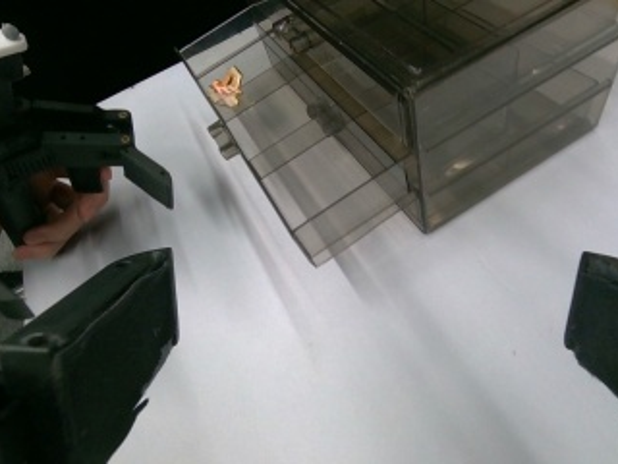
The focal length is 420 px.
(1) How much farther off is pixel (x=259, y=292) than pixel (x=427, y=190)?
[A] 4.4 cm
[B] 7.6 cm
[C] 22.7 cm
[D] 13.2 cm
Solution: A
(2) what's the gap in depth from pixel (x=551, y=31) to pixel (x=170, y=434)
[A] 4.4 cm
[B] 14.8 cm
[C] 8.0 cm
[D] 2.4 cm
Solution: A
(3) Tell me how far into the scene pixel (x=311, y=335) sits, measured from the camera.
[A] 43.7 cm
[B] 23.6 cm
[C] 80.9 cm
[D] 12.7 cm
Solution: B
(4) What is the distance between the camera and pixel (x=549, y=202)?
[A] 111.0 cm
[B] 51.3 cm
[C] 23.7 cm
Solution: C
